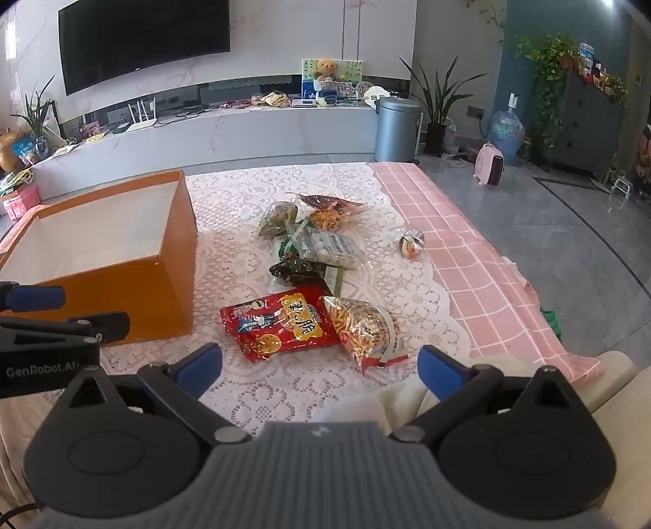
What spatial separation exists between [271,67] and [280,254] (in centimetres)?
174.6

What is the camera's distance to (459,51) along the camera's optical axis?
62.33 inches

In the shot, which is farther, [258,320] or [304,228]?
[304,228]

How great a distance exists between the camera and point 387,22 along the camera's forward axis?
1434mm

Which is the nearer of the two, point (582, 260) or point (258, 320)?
point (258, 320)

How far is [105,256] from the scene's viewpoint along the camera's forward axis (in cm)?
42.2

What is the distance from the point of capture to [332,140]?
1733 millimetres

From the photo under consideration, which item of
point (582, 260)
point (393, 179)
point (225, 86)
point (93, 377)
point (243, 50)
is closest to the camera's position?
point (93, 377)

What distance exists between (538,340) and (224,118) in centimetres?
178.4

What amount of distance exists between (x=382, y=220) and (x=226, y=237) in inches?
10.30

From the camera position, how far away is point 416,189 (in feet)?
2.011

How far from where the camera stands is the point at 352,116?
1640 mm

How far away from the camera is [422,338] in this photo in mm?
334

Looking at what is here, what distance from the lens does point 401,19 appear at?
55.92 inches

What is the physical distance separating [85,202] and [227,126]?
4.689 ft

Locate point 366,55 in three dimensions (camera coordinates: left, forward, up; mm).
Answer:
(-295, 1590, 1422)

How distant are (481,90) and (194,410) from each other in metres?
2.604

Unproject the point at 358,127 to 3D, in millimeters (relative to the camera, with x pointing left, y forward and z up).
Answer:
(-226, 1687, 892)

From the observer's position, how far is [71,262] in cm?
40.7

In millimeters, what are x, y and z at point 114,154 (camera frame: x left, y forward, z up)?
(1312, 1502, 764)

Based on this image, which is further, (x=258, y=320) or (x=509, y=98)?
(x=509, y=98)

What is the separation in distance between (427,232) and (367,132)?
57.98 inches

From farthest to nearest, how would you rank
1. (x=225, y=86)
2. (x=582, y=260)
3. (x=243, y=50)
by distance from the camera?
1. (x=225, y=86)
2. (x=243, y=50)
3. (x=582, y=260)
